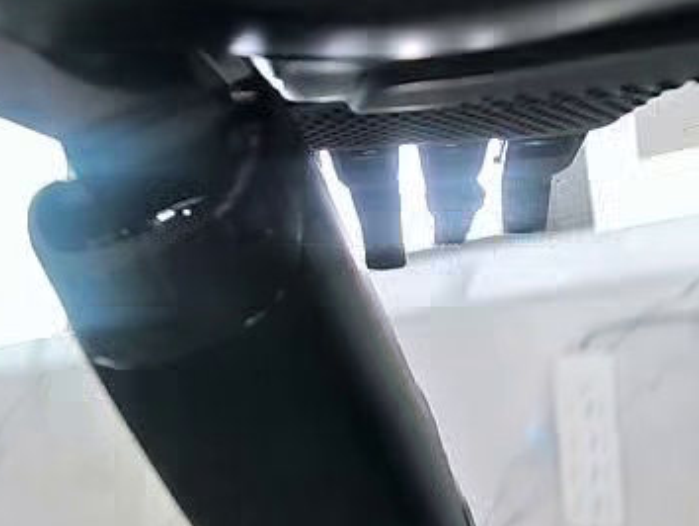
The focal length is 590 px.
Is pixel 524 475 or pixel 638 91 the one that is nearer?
pixel 638 91

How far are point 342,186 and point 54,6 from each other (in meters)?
0.09

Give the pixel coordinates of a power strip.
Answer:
(589,443)

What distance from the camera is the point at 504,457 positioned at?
73.2cm

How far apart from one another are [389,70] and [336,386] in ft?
0.11

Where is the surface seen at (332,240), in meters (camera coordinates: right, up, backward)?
(-0.002, 0.002, -0.066)

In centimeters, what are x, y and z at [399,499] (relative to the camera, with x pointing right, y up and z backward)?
(0.6, -2.9, -7.1)

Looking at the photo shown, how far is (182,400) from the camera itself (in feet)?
0.21

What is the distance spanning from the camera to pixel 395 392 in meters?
0.07

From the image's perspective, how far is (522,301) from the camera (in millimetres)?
760

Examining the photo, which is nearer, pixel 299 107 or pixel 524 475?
pixel 299 107

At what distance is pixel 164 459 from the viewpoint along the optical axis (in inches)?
2.64

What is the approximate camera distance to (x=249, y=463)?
0.219 feet

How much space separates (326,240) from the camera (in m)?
0.06

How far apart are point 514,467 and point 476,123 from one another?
2.390 feet

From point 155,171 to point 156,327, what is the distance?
15 mm

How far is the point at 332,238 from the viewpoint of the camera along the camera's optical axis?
6.6 cm
